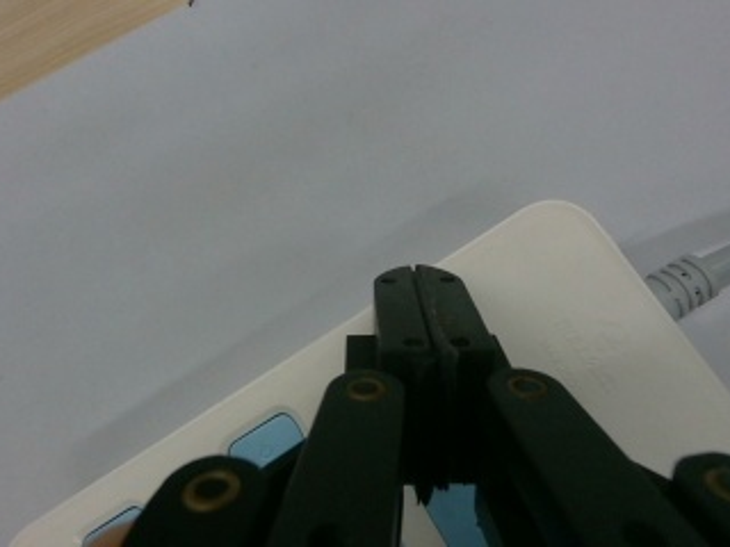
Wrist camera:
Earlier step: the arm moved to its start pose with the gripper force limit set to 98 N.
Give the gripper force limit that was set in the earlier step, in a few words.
98 N
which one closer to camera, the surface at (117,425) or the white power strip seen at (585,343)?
The white power strip seen at (585,343).
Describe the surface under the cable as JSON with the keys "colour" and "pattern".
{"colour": "pale grey", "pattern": "plain"}
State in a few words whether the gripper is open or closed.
Closed
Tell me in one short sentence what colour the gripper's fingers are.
The gripper's fingers are black.
